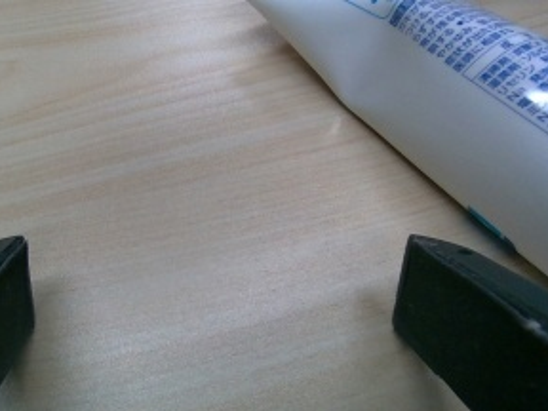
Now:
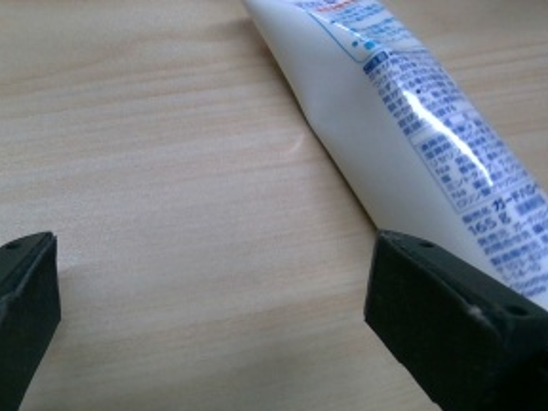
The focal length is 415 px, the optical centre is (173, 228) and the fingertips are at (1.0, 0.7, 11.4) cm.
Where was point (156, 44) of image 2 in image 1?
[172, 58]
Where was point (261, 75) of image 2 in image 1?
[284, 69]
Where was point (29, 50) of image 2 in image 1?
[49, 80]
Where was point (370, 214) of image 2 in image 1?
[440, 185]
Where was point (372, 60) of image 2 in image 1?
[397, 10]
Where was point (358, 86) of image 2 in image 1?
[388, 41]
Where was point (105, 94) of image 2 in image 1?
[124, 106]
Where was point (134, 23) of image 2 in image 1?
[148, 45]
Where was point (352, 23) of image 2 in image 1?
out of view
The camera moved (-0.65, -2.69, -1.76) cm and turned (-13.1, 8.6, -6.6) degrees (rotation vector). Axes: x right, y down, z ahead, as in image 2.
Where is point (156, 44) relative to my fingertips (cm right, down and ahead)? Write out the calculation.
Match in image 1: (172, 58)
Lens distortion: small
Corrected for the turn = (172, 58) rotated by (13.1, -8.6, 6.6) degrees = (133, -71)
Shift in y = -71 - 44 = -115 px
Pixels from centre = -71 - 228 = -299 px
Depth = (focal length * move down - pixels from centre * move ahead) / shift = (415 * (-2.69) - (-299) * (-1.76)) / (-115) = (-1116.35 - 526.24) / (-115) = -1642.59 / (-115) = 14.3 cm
Right of the camera = (x - centre x) * depth / focal length = (156 - 173) * 14.3 / 415 = -0.6 cm
Down from the camera = (y - centre y) * depth / focal length = (44 - 228) * 14.3 / 415 = -6.3 cm
From the fingertips = (right, down, depth) - fingertips = (-0.6, -6.3, 14.3) - (1.0, 0.7, 11.4) = (-1.6, -7.0, 2.9) cm
Is that point where the fingertips would close? no
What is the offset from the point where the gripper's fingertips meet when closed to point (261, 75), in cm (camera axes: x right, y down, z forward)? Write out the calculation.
Match in image 1: (284, 69)
Lens distortion: small
Corrected for the turn = (284, 69) rotated by (13.1, -8.6, 6.6) degrees = (253, -32)
Shift in y = -32 - 75 = -107 px
Pixels from centre = -32 - 228 = -260 px
Depth = (focal length * move down - pixels from centre * move ahead) / shift = (415 * (-2.69) - (-260) * (-1.76)) / (-107) = (-1116.35 - 457.6) / (-107) = -1573.95 / (-107) = 14.7 cm
Right of the camera = (x - centre x) * depth / focal length = (261 - 173) * 14.7 / 415 = 3.1 cm
Down from the camera = (y - centre y) * depth / focal length = (75 - 228) * 14.7 / 415 = -5.4 cm
From the fingertips = (right, down, depth) - fingertips = (3.1, -5.4, 14.7) - (1.0, 0.7, 11.4) = (2.1, -6.1, 3.3) cm
Is that point where the fingertips would close? no
